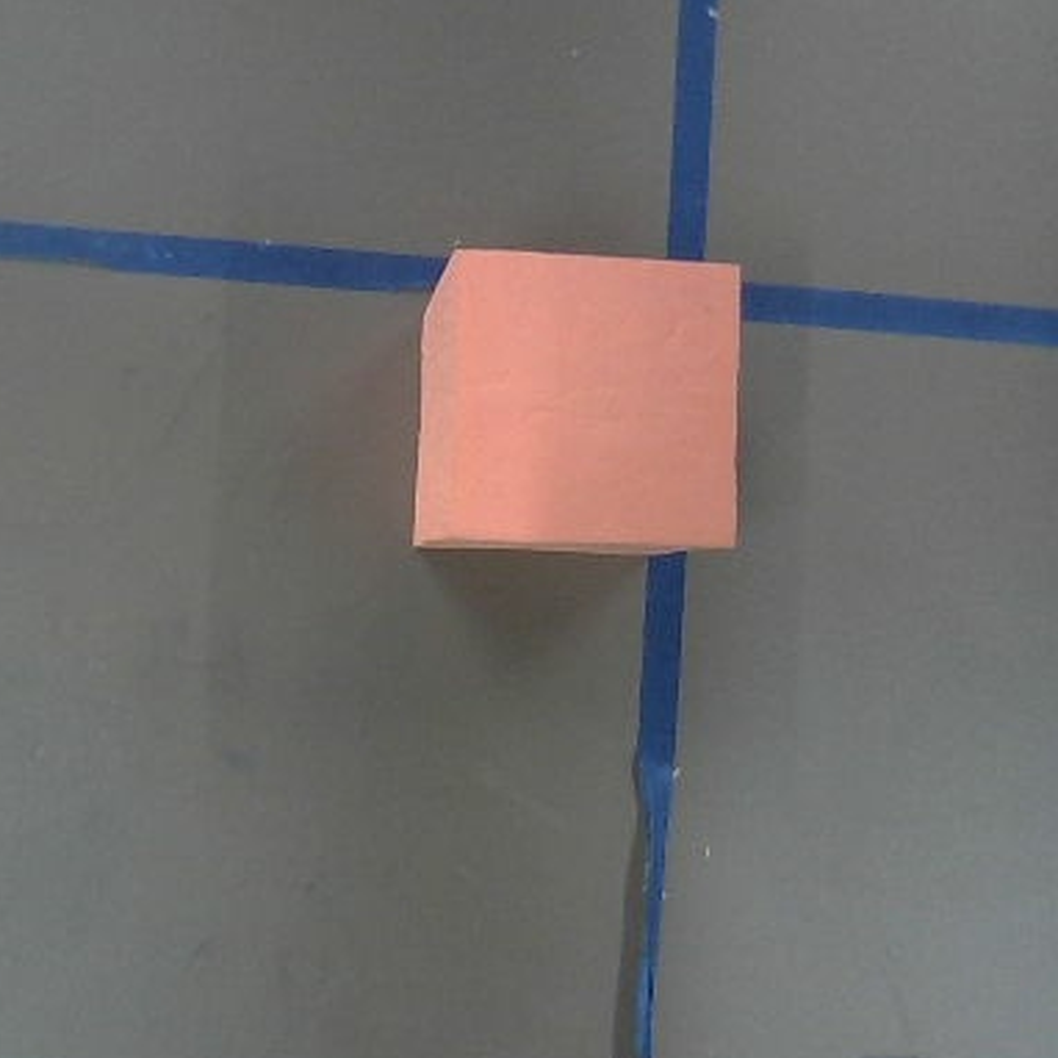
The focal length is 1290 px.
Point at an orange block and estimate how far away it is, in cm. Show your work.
Position in the image: (580, 372)
Opposite edges: (575, 548), (583, 257)
Size in pixels = √((583 − 575)² + (548 − 257)²) = 291 px
Physical size ≈ 6.0 cm
Depth = focal length × physical size / size in pixels = 1290 × 6.0 / 291 = 26.6 cm
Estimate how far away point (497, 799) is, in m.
0.329
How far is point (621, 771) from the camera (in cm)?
33.2
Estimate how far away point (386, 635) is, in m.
0.326
